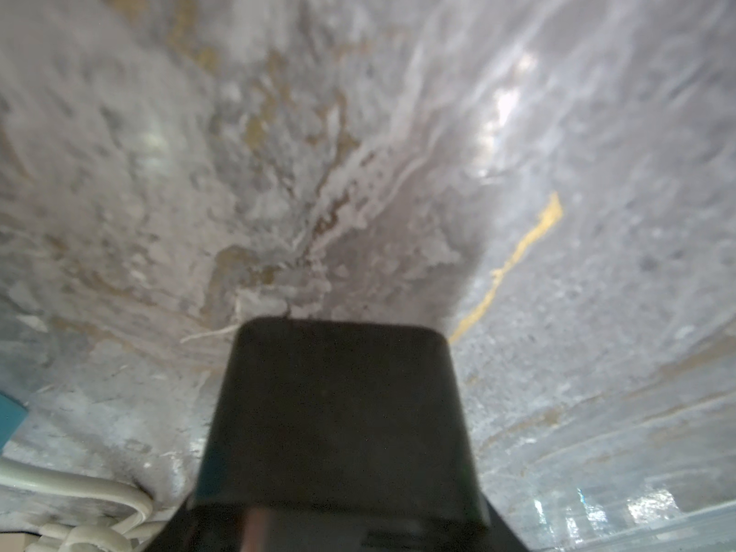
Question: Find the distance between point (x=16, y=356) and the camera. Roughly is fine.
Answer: about 3 inches

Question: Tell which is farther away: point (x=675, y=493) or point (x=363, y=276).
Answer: point (x=675, y=493)

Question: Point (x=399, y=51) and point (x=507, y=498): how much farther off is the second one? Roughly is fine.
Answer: about 5 inches

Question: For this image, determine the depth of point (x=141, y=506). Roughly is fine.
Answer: about 6 inches

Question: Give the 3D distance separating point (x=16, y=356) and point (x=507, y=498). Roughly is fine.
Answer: about 8 inches

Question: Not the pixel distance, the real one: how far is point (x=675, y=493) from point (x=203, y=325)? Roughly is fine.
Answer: about 8 inches

